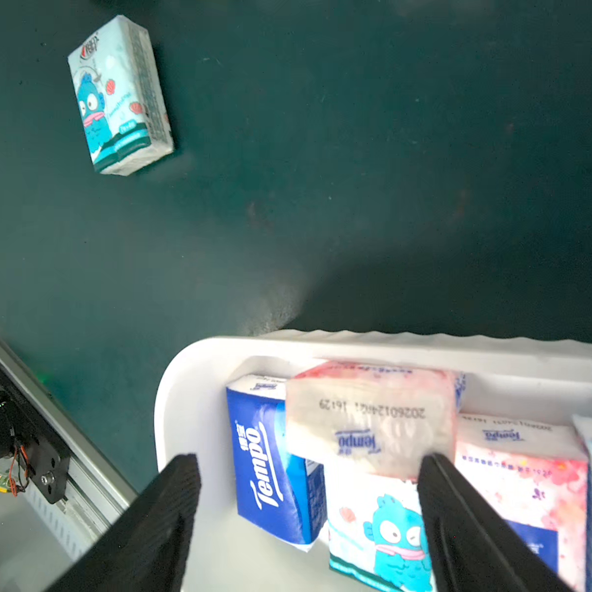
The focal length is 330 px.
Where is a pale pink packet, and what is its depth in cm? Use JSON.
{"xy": [371, 416], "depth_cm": 10.6}
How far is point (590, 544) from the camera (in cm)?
12.0
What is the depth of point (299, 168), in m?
0.188
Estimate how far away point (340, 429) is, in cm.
11.1
